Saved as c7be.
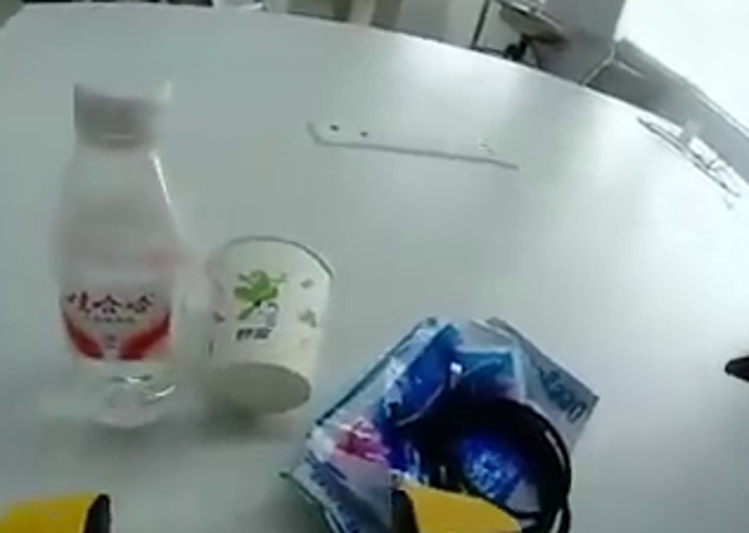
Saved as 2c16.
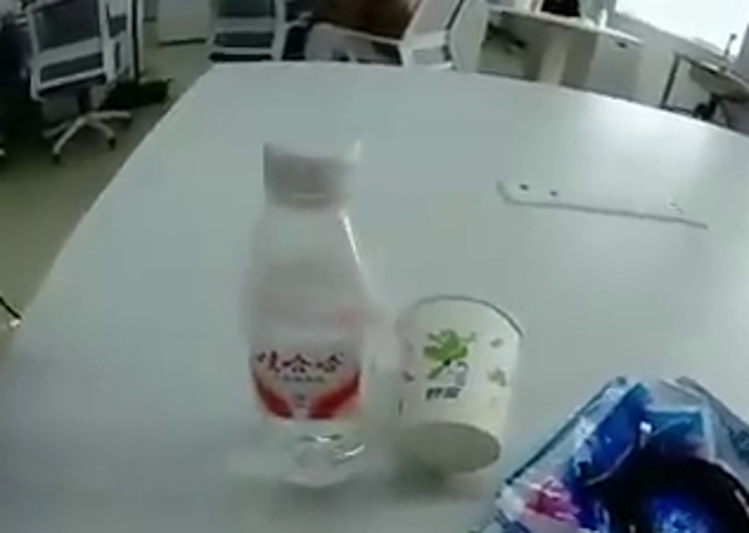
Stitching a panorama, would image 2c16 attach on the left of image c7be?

yes

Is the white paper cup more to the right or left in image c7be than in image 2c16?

left

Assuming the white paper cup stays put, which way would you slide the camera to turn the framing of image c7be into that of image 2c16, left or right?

left

